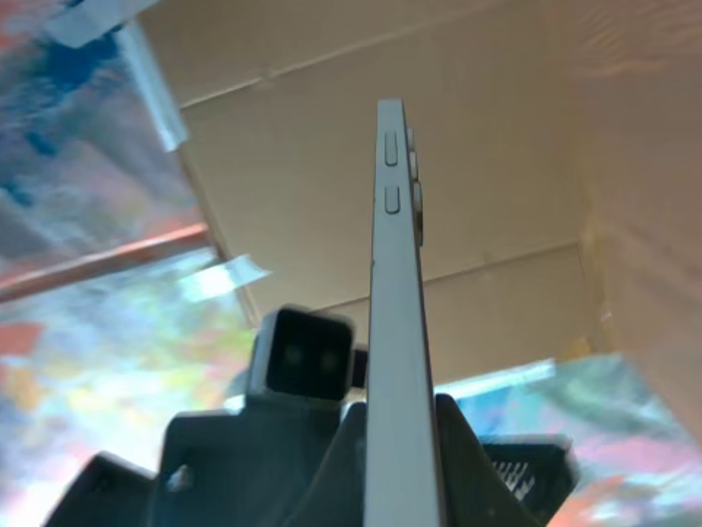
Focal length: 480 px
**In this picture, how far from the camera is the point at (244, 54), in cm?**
That's 71.4 centimeters.

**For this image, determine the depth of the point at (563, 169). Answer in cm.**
Around 70.7 centimeters.

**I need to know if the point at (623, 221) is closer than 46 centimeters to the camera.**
no

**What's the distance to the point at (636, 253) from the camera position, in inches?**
22.3 inches.

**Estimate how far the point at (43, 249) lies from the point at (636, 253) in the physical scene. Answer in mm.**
approx 949 millimeters

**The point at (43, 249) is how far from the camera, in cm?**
The point at (43, 249) sits about 87.3 centimeters away.

